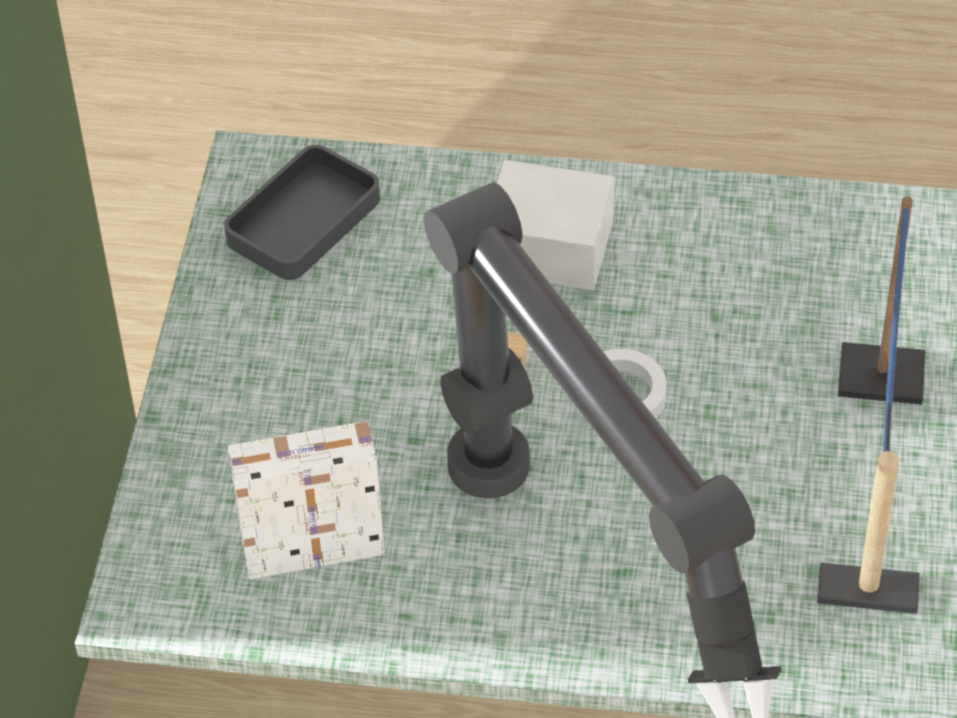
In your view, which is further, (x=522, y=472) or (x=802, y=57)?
(x=802, y=57)

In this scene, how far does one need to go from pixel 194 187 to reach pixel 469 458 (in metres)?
1.521

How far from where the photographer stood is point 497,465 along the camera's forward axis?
3120mm

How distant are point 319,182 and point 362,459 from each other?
63.0 centimetres

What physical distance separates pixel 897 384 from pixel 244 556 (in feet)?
2.667

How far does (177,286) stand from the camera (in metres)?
3.363

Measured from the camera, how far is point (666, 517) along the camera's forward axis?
267.0 cm

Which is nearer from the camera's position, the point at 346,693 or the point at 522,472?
the point at 522,472

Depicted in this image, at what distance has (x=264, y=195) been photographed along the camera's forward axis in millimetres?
3435

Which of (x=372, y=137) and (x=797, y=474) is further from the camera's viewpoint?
(x=372, y=137)

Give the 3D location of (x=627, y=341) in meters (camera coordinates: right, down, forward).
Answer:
(0.184, -0.022, 3.288)

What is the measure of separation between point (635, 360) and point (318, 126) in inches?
59.02

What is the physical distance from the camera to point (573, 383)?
2.761 metres

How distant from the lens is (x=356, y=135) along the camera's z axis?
4587mm

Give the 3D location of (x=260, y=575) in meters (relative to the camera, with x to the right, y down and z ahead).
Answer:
(-0.251, 0.250, 3.067)

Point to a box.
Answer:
(561,219)

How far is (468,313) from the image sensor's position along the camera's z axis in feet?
9.608

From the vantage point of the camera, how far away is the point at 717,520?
2669 millimetres
